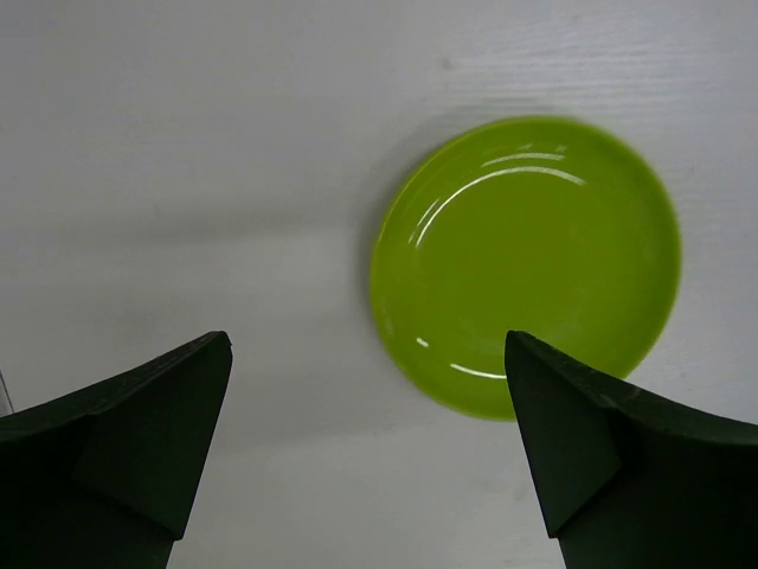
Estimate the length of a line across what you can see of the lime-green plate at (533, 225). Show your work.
True size ≈ 15.2 cm
Edges: (375, 318), (670, 207)
Apparent size = √((670 - 375)² + (318 - 207)²) = 315 px
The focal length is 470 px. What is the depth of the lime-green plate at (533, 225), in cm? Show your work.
Distance = focal length × true size / apparent size = 470 × 15.2 / 315 = 22.7 cm
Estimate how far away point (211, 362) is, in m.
0.14
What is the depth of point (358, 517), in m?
0.28
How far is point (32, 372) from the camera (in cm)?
24.9
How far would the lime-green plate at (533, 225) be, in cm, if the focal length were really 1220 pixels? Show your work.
Distance = focal length × true size / apparent size = 1220 × 15.2 / 315 = 58.9 cm
